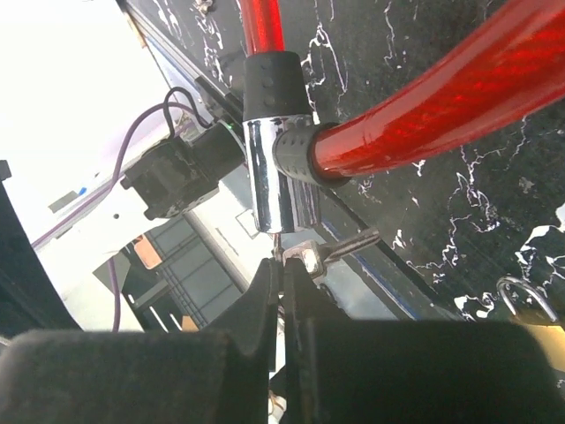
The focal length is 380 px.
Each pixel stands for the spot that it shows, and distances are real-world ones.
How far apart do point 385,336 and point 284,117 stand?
100mm

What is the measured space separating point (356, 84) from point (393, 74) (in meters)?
0.034

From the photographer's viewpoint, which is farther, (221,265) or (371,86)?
(221,265)

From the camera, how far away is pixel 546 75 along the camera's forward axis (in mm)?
43

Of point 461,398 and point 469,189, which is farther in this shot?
point 469,189

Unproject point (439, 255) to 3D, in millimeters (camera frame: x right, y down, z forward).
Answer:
(108, 30, 262)

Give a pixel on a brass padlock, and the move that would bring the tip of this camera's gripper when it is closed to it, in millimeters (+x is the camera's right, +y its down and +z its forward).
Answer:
[563, 339], offset (143, 43, 34)

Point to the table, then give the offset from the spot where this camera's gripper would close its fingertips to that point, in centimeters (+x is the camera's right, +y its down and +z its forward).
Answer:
(444, 230), offset (10.5, -0.8, 8.4)

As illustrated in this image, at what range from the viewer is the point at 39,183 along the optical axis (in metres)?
0.735

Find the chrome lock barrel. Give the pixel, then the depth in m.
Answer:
(278, 181), 0.128 m

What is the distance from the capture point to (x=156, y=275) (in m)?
2.624

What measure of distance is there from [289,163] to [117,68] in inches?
26.75

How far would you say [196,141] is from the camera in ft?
1.575

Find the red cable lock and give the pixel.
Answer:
(479, 93)

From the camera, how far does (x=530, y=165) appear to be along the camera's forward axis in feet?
0.484

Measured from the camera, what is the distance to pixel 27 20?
21.48 inches

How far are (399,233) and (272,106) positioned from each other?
202mm

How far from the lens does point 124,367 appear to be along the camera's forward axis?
0.105 ft

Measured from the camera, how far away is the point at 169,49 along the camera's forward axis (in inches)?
21.83

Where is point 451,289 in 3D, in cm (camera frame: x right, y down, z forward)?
(12.5, 5.7, 28.0)

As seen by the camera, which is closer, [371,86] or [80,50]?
[371,86]

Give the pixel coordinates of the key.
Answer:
[304, 259]
